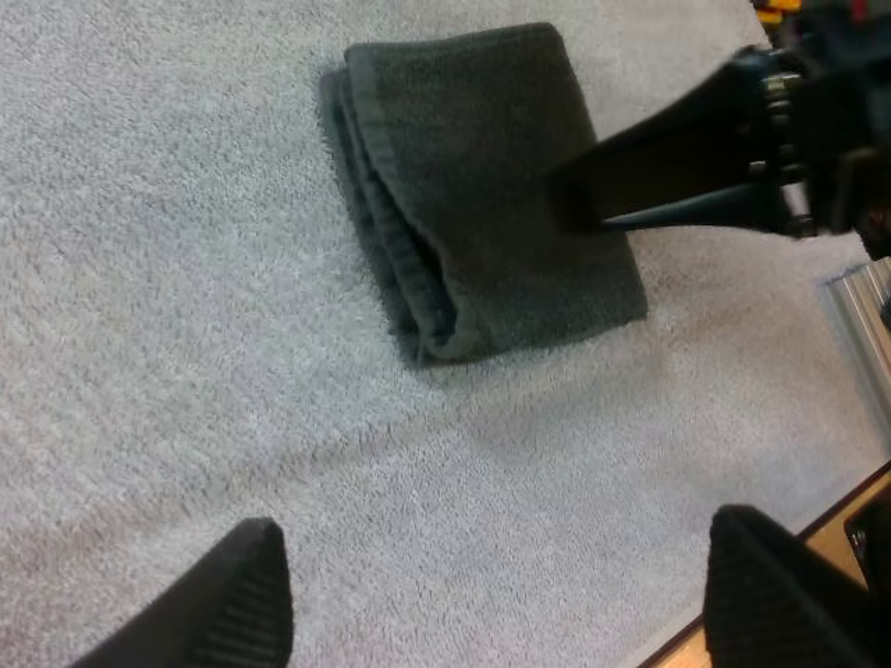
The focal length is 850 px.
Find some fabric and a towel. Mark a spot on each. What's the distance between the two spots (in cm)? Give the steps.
Fabric: pixel (506, 508), depth: about 35.5 cm
Towel: pixel (450, 131), depth: about 37.9 cm
Gap across the image: about 16.6 cm
Depth gap = 37.9 - 35.5 = 2.4 cm
Total distance = sqrt(gap across the image^2 + depth gap^2) = sqrt(16.6^2 + 2.4^2) = 16.8 cm
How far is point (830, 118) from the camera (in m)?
0.234
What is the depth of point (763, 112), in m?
0.246
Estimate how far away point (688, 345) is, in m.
0.457
